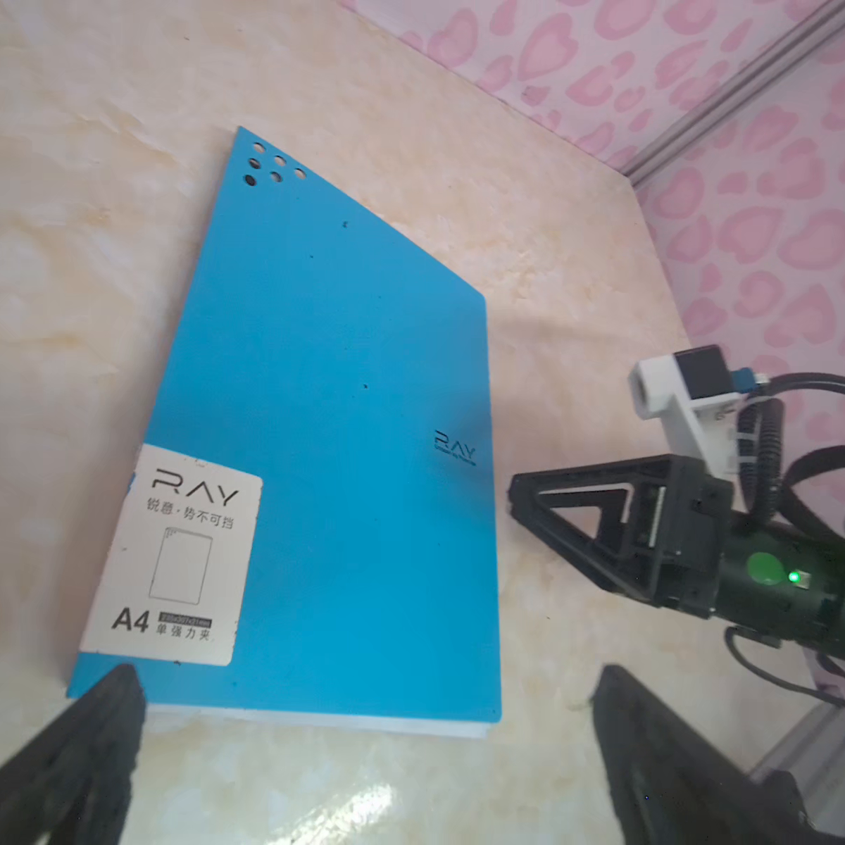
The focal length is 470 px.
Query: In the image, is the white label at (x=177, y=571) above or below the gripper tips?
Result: Above
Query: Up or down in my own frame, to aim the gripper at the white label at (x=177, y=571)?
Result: Down
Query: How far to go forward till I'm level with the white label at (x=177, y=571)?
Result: About 0.092 m
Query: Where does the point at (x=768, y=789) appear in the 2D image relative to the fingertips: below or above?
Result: Below
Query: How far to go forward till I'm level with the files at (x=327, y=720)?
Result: About 0.085 m
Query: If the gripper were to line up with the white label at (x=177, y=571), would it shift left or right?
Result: Left
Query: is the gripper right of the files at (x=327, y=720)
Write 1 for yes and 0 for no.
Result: 1
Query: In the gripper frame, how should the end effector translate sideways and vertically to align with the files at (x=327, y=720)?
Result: 0.018 m to the left and 0.139 m down
